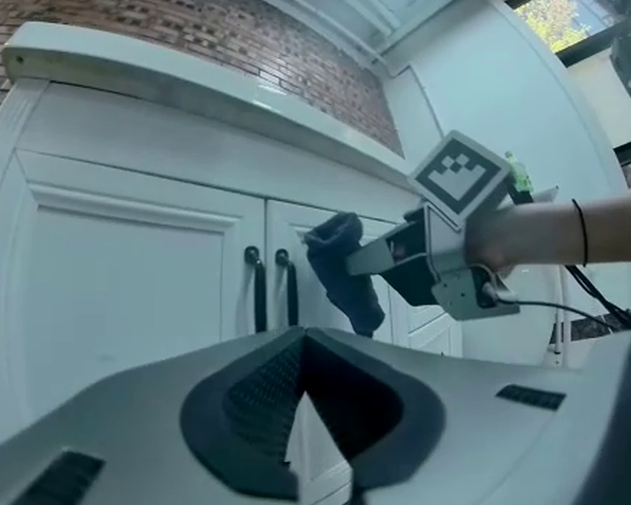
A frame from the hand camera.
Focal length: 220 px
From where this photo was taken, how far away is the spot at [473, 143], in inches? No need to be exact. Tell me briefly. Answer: The distance between the lens and the spot at [473, 143] is 5 in.
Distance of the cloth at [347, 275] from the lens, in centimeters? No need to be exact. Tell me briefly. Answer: Along the camera's viewing axis, the cloth at [347, 275] is 25 cm out.
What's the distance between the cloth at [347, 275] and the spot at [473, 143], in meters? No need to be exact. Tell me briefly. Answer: The cloth at [347, 275] and the spot at [473, 143] sit about 0.18 m from each other.
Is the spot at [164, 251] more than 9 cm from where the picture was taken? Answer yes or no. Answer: yes
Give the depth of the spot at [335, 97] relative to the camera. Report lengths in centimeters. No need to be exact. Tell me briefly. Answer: From the lens, the spot at [335, 97] is about 128 cm away.
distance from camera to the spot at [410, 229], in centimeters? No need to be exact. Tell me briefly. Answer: The estimated depth of the spot at [410, 229] from the camera is 19 cm.
